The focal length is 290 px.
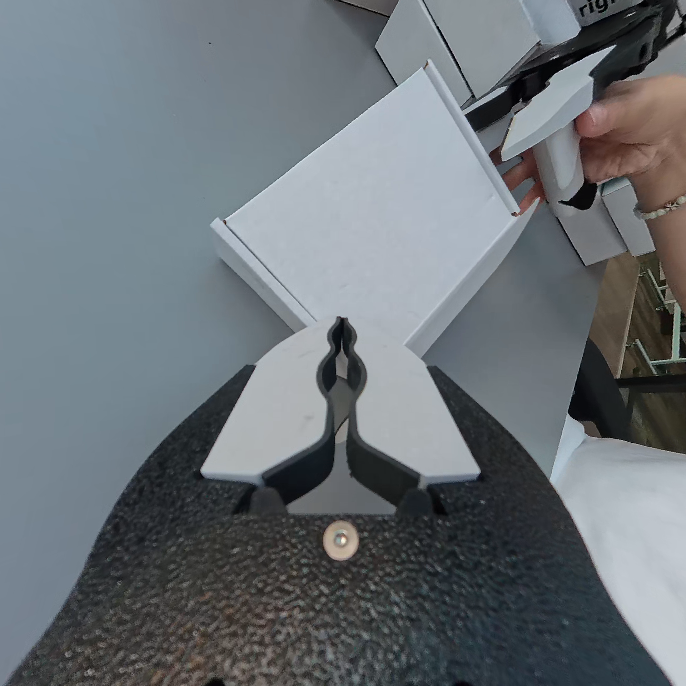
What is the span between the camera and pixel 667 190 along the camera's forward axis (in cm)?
24.2

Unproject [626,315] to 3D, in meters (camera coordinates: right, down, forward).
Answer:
(2.763, -0.267, 2.809)

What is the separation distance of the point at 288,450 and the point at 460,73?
13.88 inches

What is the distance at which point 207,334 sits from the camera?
16.3 centimetres

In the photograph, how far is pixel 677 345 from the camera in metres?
3.034

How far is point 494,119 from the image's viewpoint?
23.0cm

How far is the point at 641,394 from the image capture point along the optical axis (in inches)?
102.33

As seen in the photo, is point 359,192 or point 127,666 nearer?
point 127,666

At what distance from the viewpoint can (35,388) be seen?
12.4 centimetres

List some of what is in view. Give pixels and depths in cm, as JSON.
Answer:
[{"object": "dark chair", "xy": [597, 393], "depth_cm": 48.3}, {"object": "grey table", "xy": [111, 185], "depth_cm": 15.3}, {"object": "white cardboard box", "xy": [371, 230], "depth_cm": 15.2}]

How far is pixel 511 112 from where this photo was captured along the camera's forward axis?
0.250m

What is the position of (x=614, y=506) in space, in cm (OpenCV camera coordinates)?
(29.6, 17.8, 31.4)

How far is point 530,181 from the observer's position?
0.413m

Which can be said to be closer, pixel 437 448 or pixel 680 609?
pixel 437 448

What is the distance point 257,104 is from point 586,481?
513mm

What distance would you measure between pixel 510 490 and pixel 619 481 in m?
0.416

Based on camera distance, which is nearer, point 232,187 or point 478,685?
point 478,685

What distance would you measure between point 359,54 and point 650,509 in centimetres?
54.5
